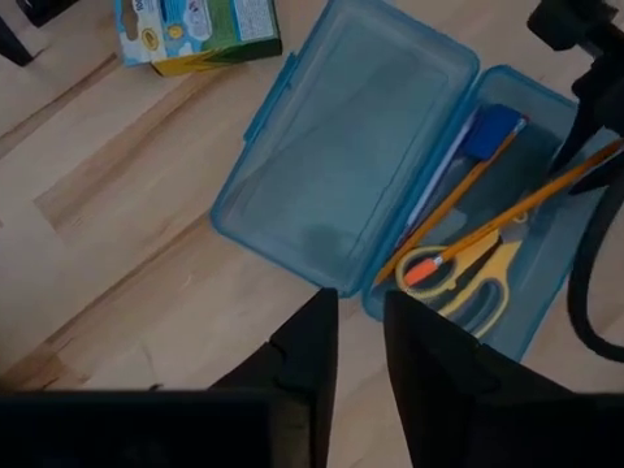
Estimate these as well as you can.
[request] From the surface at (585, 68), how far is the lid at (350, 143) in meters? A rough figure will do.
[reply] 0.20 m.
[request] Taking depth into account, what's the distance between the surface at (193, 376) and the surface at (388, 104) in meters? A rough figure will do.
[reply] 0.27 m.
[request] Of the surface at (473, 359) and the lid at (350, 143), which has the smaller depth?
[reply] The surface at (473, 359).
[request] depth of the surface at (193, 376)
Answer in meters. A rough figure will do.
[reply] 0.33 m.
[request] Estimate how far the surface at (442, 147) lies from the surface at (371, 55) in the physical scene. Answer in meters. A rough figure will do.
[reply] 0.09 m.
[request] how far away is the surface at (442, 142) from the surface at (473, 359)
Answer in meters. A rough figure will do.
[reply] 0.29 m.
